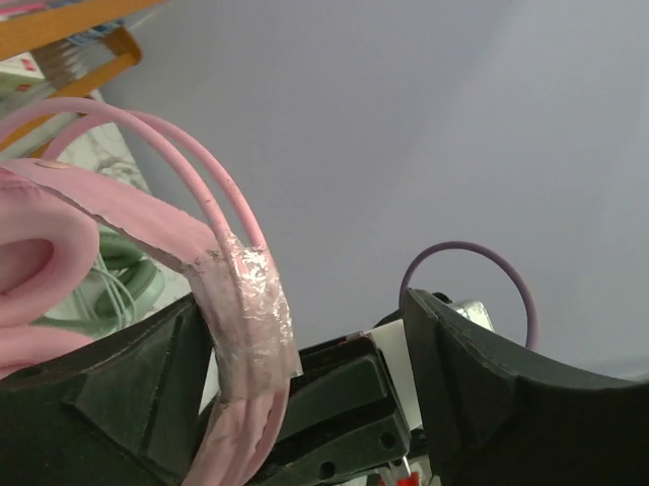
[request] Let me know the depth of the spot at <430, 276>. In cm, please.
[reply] 78.0 centimetres.
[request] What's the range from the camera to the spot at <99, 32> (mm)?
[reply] 557 millimetres.
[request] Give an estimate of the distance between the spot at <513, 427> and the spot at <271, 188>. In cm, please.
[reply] 78.1 centimetres.
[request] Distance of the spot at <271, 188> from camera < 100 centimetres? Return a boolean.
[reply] True
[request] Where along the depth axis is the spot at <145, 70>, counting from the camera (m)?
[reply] 0.821 metres.
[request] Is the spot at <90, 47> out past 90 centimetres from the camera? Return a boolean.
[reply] False
